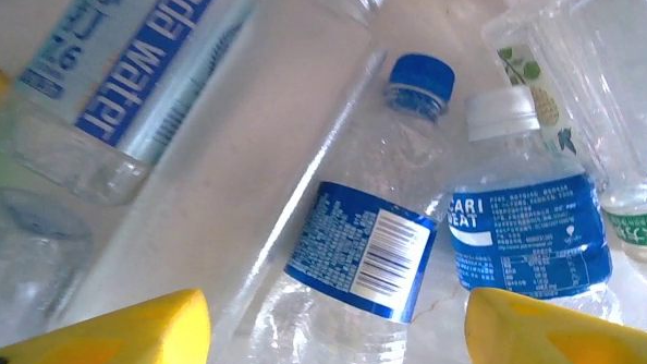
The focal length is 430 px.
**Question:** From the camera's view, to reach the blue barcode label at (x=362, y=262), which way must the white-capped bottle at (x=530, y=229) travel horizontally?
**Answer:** left

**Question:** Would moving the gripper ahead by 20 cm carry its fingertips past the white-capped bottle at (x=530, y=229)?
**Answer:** yes

